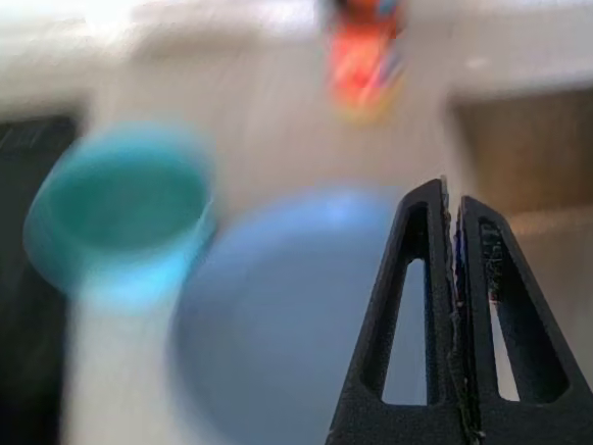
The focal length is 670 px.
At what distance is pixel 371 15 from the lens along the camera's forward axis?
0.477 metres

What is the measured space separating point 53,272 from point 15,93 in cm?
20.4

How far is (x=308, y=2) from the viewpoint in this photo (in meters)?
0.608

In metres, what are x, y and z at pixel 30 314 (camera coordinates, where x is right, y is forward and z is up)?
(-0.181, 0.484, -0.064)

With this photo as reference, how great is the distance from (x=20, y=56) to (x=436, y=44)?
37.4cm

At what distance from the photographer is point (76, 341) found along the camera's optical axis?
0.468 m

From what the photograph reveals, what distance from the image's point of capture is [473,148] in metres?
0.628

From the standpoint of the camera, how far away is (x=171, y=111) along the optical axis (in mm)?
590

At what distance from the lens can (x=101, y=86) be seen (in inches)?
24.30

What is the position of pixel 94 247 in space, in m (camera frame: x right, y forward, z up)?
(-0.139, 0.490, -0.018)

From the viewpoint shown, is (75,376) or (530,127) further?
(530,127)

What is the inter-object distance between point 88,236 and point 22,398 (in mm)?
116

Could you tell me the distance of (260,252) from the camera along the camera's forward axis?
484mm

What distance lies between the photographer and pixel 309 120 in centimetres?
56.7

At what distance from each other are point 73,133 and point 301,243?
23.1 centimetres

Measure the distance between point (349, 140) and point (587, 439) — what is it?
0.482 m

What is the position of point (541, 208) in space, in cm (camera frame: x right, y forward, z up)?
(28.1, 72.2, 1.6)

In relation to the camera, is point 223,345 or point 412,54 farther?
point 412,54

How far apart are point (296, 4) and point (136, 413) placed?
14.91 inches

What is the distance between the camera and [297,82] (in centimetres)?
59.4
